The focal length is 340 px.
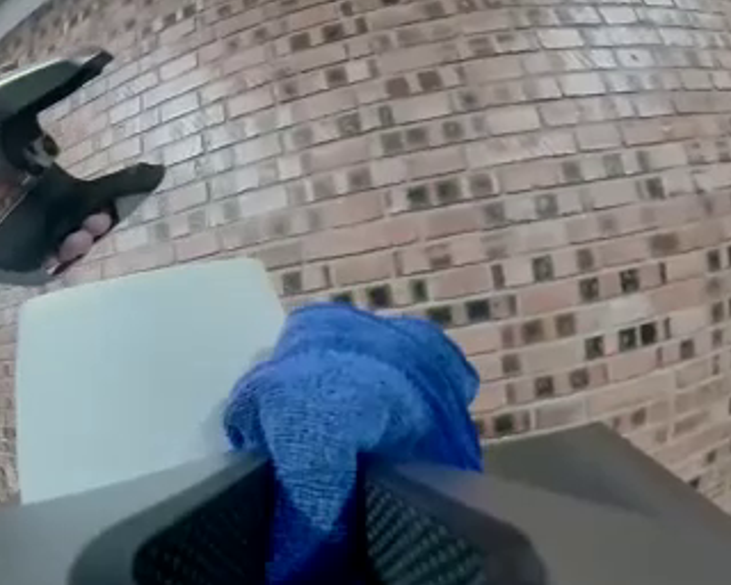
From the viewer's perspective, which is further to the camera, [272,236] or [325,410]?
[272,236]

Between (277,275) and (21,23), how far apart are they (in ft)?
5.230

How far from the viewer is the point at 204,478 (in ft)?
0.237

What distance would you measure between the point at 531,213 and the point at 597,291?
0.702 feet

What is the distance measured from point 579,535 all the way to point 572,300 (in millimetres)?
733

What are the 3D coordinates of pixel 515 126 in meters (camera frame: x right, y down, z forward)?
(0.320, -0.338, 0.662)

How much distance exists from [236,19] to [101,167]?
54.3 cm

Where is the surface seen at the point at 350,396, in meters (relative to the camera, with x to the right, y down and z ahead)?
(-0.004, 0.032, 0.103)

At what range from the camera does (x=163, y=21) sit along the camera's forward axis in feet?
2.291

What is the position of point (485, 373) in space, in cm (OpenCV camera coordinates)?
(24.8, 16.5, 69.7)

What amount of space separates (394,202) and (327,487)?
0.645 meters

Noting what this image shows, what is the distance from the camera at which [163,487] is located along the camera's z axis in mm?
64

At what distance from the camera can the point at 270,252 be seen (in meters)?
0.714

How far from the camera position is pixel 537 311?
683 mm

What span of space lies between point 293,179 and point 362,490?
691 mm

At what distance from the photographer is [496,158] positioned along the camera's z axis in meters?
0.669

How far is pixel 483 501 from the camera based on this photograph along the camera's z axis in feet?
0.231

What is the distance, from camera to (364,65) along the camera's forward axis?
26.55 inches

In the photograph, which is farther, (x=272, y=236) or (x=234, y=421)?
(x=272, y=236)

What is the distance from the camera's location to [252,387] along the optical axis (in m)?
0.102

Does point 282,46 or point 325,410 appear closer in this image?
point 325,410
